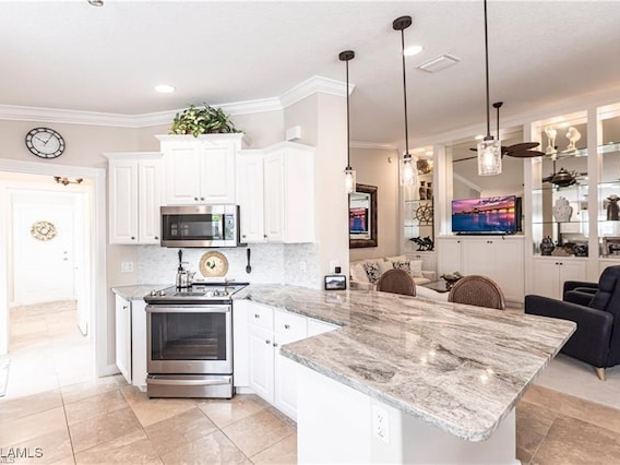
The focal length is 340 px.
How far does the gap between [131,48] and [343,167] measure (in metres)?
1.98

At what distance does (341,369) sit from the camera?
4.57 feet

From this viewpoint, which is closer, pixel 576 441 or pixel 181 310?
pixel 576 441

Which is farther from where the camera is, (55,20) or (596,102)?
(596,102)

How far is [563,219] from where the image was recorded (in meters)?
4.90

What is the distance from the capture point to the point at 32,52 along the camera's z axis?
2.55m

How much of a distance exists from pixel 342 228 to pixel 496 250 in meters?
3.49

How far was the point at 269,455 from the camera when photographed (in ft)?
7.40

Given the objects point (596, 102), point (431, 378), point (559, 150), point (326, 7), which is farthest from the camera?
point (559, 150)

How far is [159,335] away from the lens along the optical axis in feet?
10.2

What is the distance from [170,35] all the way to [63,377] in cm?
354

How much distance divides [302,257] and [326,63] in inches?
69.0

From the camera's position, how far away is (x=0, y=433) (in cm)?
262

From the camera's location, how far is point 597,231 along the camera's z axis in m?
4.38

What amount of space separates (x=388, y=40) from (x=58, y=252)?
860cm

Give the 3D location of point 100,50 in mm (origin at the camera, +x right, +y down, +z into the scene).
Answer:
(-1539, -1340, 2548)

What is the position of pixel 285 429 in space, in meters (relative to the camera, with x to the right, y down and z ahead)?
(-0.18, 1.46, 2.53)

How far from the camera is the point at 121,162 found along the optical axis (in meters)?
3.57

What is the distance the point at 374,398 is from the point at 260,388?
187cm

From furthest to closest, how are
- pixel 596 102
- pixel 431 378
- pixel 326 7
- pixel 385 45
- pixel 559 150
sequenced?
pixel 559 150
pixel 596 102
pixel 385 45
pixel 326 7
pixel 431 378

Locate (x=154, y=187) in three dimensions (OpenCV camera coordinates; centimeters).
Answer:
(-159, -46, 354)

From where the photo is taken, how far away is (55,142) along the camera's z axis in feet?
11.9

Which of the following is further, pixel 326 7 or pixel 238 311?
pixel 238 311
